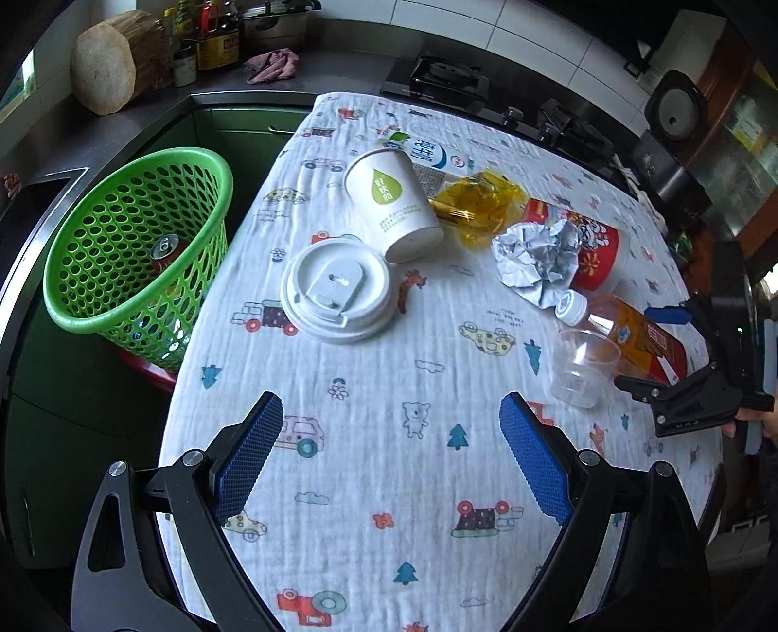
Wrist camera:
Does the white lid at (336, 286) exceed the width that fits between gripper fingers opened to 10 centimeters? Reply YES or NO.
NO
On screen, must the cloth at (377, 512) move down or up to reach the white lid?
up
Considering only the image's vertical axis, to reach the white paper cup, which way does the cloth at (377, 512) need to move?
up
